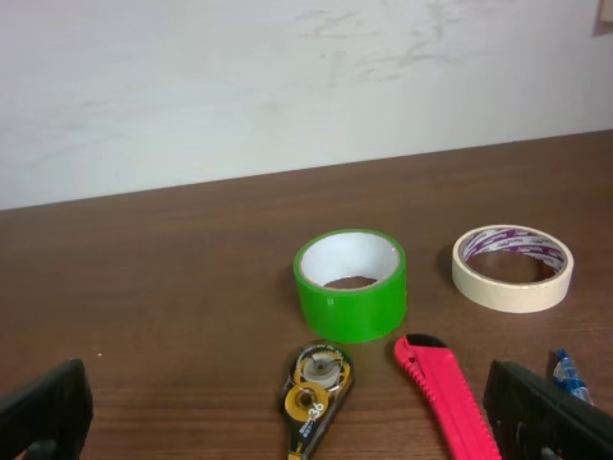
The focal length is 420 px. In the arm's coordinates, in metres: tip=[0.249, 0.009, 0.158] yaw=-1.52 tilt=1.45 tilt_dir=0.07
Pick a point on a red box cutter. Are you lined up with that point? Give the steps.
Red box cutter: at (424, 355)
Where the gripper would land if lowered straight down: below the image
Offset right in the image ≈ 0.065 m
Offset up in the image ≈ 0.134 m
Image right, in the arm's axes = (cos(yaw), sin(yaw)) = (cos(-1.52), sin(-1.52)) = (0.051, -0.999)
Image up, in the arm's axes = (-sin(yaw), cos(yaw)) = (0.999, 0.051)
Move = offset right * image right + offset up * image up = 0.065 * (0.051, -0.999) + 0.134 * (0.999, 0.051) = (0.137, -0.058) m
Goal = tip + move = (0.249, 0.009) + (0.137, -0.058) = (0.386, -0.049) m
Distance to move = sqrt(0.137^2 + (-0.058)^2) = 0.149 m
Lined up (within 0.02 m)? 0.149 >= 0.02, so no
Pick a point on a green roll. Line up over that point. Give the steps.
Green roll: at (353, 257)
Where the gripper would land if lowered straight down: below the image
Offset right in the image ≈ 0.031 m
Offset up in the image ≈ 0.248 m
Image right, in the arm's axes = (cos(yaw), sin(yaw)) = (cos(-1.52), sin(-1.52)) = (0.051, -0.999)
Image up, in the arm's axes = (-sin(yaw), cos(yaw)) = (0.999, 0.051)
Move = offset right * image right + offset up * image up = 0.031 * (0.051, -0.999) + 0.248 * (0.999, 0.051) = (0.249, -0.018) m
Goal = tip + move = (0.249, 0.009) + (0.249, -0.018) = (0.498, -0.009) m
Distance to move = sqrt(0.249^2 + (-0.018)^2) = 0.250 m
Lined up already (within 0.02 m)? 0.250 >= 0.02, so no
